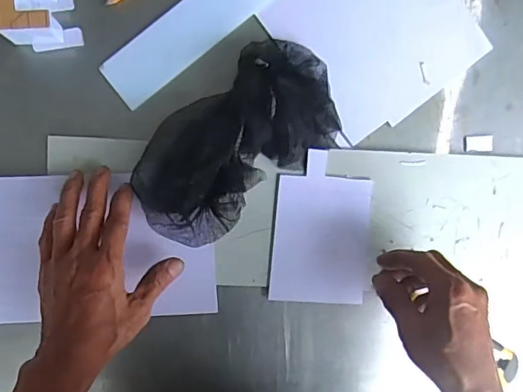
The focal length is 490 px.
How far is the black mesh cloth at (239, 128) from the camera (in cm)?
46.1
